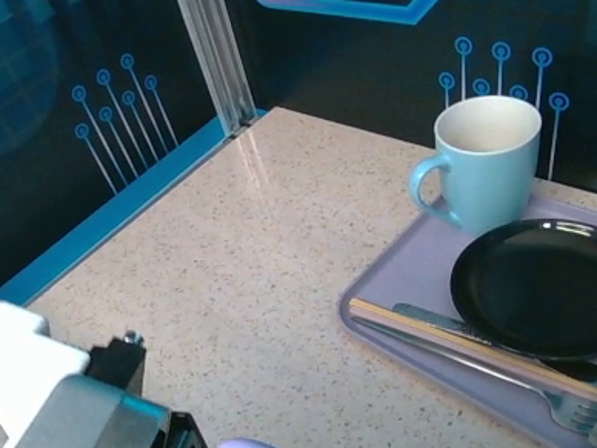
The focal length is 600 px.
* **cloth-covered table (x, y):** Cloth-covered table not visible.
* **distance camera to the point at x=148, y=139 (mm):** 781
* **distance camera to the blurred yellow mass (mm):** Not in this picture.
* **camera-to-point at x=440, y=110 distance (mm):** 649
* **estimated depth of the black plate (mm):** 492
* **the pale blue cup depth from viewpoint (mm):** 491
